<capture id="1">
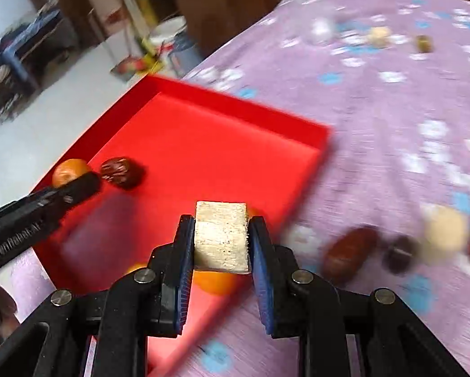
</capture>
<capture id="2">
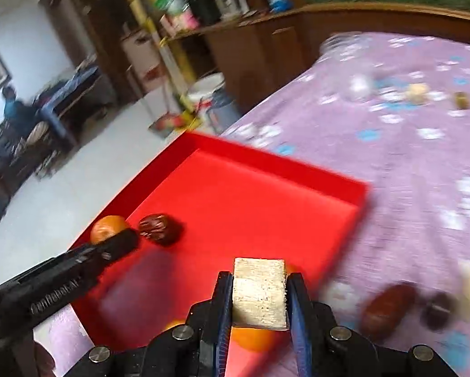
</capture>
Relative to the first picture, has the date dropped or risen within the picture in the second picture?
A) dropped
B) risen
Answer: A) dropped
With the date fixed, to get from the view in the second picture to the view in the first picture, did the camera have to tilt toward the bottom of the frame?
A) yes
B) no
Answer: A) yes
